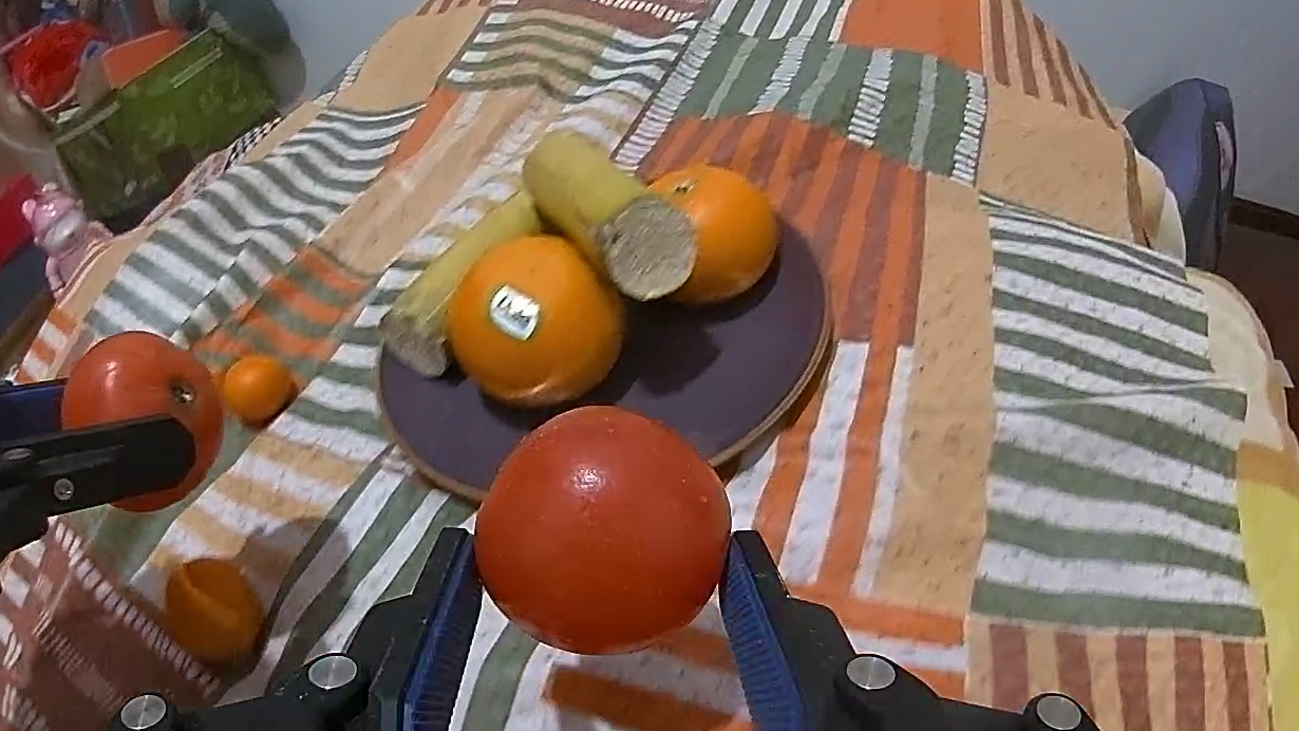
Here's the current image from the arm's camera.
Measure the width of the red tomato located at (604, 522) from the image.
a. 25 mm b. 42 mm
b. 42 mm
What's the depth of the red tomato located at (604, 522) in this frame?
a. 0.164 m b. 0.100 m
b. 0.100 m
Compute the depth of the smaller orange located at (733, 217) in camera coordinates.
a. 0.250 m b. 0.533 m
a. 0.250 m
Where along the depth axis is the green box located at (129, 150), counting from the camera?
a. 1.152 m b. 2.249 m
a. 1.152 m
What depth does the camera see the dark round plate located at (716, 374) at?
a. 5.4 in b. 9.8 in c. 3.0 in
b. 9.8 in
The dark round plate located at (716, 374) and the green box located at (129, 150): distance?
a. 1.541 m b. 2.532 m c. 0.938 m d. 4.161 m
a. 1.541 m
